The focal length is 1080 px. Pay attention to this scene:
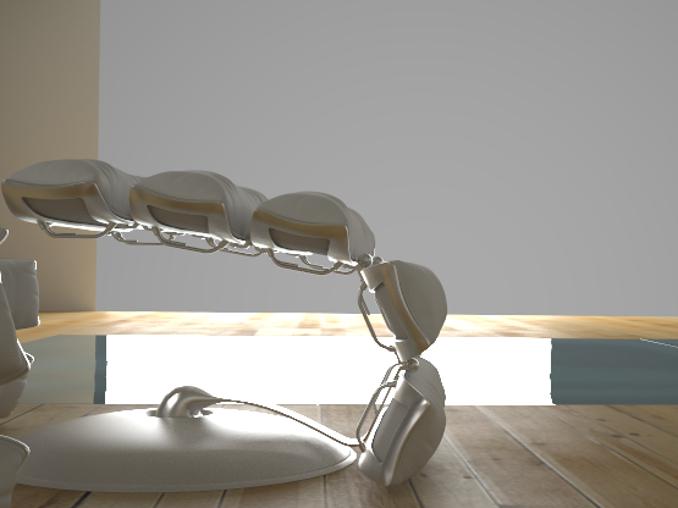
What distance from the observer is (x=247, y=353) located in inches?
147

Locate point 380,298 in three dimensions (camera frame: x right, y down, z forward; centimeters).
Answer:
(5, 6, 142)

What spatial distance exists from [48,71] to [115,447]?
20.6ft

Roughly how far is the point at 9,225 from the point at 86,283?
0.63 meters

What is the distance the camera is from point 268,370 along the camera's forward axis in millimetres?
3109

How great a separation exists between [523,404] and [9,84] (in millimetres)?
5819

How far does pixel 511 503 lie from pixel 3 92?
6.64 m

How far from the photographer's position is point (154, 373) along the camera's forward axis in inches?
119

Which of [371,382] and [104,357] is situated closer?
[371,382]

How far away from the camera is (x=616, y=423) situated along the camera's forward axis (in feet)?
6.73

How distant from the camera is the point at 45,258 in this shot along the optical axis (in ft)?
24.1

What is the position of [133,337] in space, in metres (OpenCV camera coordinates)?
(-0.85, 0.35, 4.57)

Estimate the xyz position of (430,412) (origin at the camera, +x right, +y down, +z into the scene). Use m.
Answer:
(0.12, 0.20, 1.37)

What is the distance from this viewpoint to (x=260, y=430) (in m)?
1.59

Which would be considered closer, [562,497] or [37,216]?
[562,497]

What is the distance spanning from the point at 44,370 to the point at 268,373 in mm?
617

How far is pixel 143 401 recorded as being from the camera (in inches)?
93.4

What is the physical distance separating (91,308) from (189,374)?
14.8 feet

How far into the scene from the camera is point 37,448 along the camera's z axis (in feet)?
5.03

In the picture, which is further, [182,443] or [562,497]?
[182,443]

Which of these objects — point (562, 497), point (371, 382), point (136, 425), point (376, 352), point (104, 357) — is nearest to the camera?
point (562, 497)

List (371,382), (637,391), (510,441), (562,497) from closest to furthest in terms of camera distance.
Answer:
1. (562,497)
2. (510,441)
3. (637,391)
4. (371,382)

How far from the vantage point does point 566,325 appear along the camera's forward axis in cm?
600
